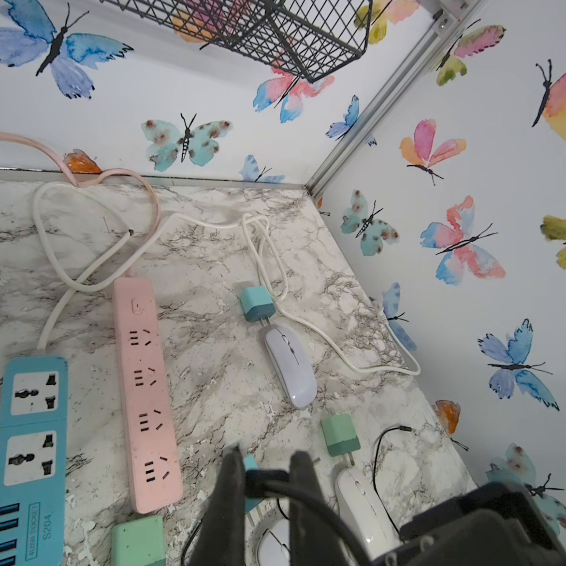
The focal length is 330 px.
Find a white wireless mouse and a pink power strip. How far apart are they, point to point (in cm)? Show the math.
White wireless mouse: at (283, 345), depth ≈ 47.4 cm
Pink power strip: at (154, 472), depth ≈ 31.2 cm
Gap across the image ≈ 16.1 cm
Depth gap = 47.4 - 31.2 = 16.2 cm
Straight-line distance = sqrt(gap across the image^2 + depth gap^2) = sqrt(16.1^2 + 16.2^2) = 22.8 cm
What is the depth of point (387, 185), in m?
0.699
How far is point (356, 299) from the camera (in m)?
0.665
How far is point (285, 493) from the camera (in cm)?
7.9
